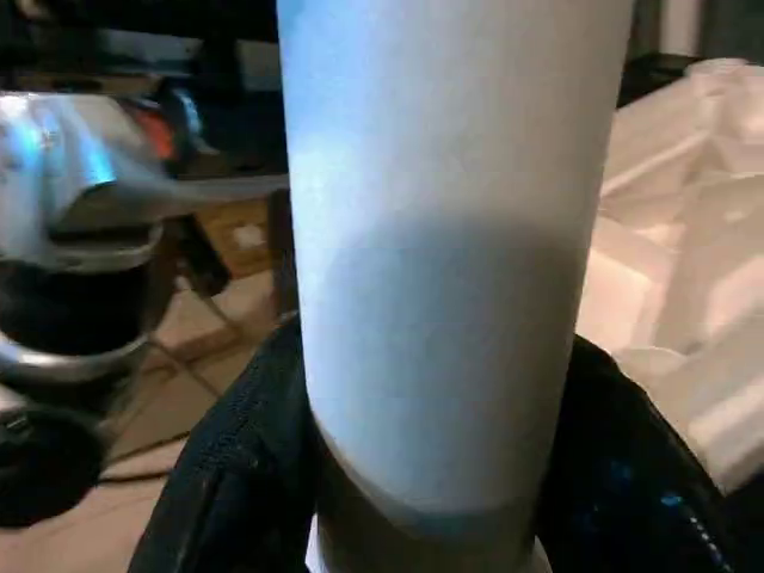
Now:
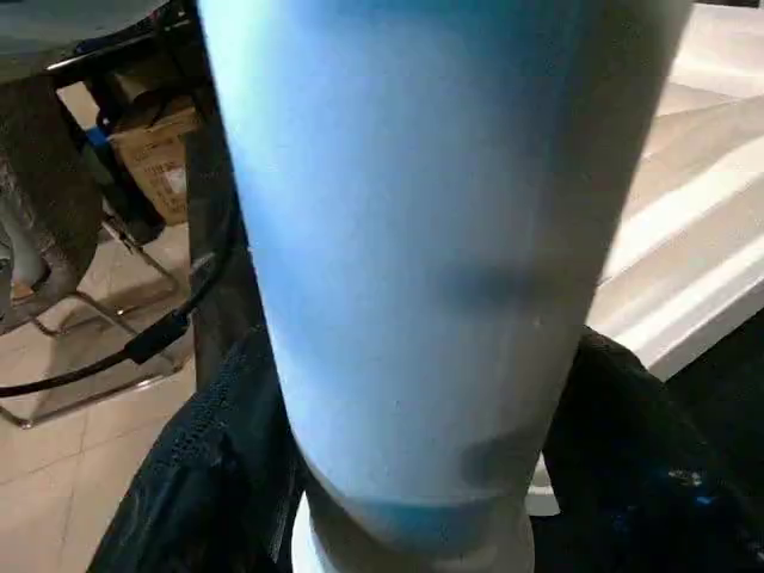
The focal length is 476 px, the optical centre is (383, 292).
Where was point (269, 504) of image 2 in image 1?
on the gripper
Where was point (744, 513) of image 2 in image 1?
on the gripper
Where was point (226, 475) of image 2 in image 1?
on the gripper
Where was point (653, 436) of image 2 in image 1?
on the gripper
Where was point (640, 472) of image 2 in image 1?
on the gripper
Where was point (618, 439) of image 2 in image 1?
on the gripper
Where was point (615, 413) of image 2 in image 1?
on the gripper
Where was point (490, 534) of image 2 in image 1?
on the gripper
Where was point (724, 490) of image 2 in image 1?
on the gripper
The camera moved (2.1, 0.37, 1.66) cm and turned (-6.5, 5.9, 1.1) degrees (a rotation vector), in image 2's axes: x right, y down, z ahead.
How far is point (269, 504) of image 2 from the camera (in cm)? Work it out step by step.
In image 1: it moves with the camera, so can't triangulate
Depth ≈ 6.6 cm
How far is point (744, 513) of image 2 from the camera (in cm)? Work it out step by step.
In image 1: it moves with the camera, so can't triangulate
Depth ≈ 5.6 cm
